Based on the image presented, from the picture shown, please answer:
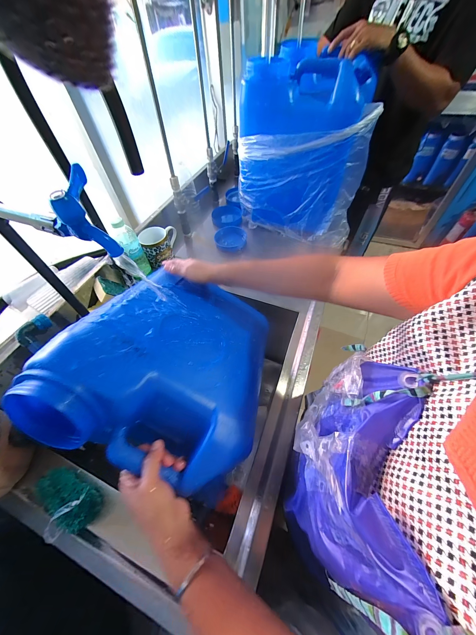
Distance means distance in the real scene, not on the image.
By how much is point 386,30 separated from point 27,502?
1.42 meters

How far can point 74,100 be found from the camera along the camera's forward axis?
54.3 centimetres

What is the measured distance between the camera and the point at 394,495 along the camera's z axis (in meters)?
0.18

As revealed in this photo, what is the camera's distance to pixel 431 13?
2.212ft

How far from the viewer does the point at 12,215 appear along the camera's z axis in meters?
0.31

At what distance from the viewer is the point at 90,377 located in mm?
285

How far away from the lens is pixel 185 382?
33.4cm

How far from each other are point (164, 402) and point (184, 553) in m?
0.16

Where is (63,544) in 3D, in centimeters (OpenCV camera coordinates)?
(-28.5, 36.9, 37.2)

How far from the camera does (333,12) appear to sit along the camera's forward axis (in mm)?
1254

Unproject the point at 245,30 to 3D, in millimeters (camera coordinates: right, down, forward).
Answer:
(36, -1408, 1122)

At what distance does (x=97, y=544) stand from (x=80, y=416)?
0.915 feet

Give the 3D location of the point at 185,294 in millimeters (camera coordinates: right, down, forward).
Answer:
(-109, -47, 476)

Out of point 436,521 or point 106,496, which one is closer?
point 436,521

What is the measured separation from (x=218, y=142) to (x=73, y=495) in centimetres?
138.6

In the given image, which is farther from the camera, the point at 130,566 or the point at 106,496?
the point at 106,496

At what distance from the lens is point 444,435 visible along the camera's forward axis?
170mm

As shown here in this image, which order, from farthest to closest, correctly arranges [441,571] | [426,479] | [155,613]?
[155,613]
[426,479]
[441,571]

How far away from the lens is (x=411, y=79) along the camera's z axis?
0.67 metres

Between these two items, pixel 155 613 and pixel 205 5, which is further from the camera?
pixel 205 5

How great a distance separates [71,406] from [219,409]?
18.5 centimetres

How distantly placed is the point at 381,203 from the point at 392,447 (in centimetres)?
125.7

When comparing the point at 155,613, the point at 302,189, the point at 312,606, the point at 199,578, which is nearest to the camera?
the point at 199,578
